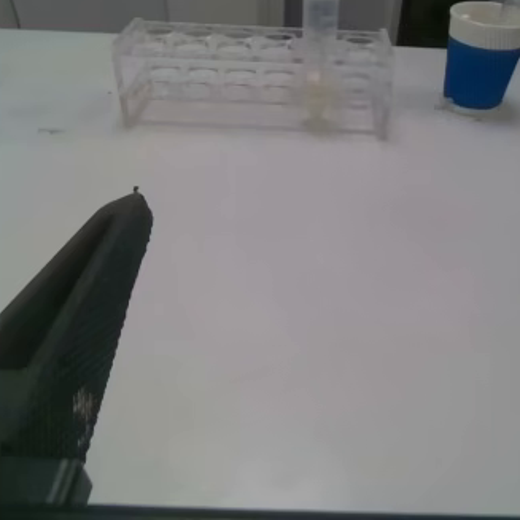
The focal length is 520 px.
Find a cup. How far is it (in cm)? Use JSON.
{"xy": [488, 34], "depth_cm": 45.5}
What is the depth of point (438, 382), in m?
0.266
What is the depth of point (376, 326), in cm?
29.4
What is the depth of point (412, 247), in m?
0.349
